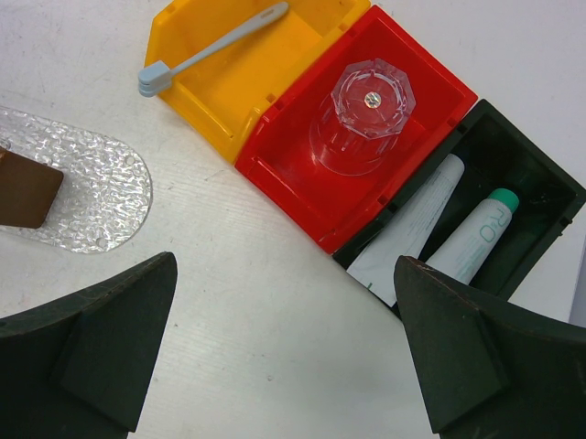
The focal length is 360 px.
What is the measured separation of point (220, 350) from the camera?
1.123 ft

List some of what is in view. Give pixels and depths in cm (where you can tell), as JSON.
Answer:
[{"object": "toothpaste", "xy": [412, 229], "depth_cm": 31.2}, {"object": "black bin", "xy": [531, 183], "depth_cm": 32.2}, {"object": "toothbrush", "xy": [211, 50], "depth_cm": 33.6}, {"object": "yellow bin", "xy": [211, 100]}]

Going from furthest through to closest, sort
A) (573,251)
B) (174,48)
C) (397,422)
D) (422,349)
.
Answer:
(573,251) → (397,422) → (174,48) → (422,349)

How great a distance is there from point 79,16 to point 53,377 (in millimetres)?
423

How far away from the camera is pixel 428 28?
0.388 metres

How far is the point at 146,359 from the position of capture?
0.118 meters

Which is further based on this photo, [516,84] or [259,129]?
[516,84]

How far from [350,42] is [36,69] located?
1.038 feet

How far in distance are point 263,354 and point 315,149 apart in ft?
0.677

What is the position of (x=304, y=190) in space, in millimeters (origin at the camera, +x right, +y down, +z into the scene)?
(13, -27, 359)

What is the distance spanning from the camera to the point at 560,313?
361mm

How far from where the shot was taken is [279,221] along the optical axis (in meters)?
0.359

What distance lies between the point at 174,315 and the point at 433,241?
26.3 centimetres

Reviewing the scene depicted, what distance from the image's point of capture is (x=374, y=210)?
0.931 feet

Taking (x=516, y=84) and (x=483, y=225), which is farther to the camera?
(x=516, y=84)

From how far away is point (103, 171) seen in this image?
1.166 feet

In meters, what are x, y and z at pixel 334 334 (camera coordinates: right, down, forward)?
(0.042, 0.113, 0.349)

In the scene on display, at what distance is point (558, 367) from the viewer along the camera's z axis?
5.9cm
